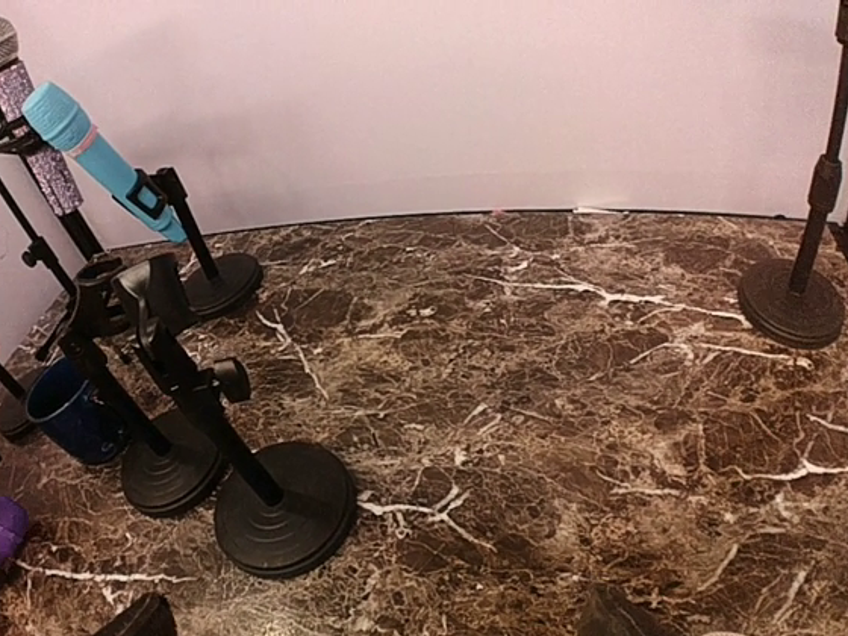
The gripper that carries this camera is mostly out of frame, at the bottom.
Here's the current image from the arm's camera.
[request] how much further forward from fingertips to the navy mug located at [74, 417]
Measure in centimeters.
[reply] around 28.7 centimeters
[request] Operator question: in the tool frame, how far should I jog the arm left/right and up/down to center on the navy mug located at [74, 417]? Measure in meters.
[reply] left by 0.273 meters, down by 0.132 meters
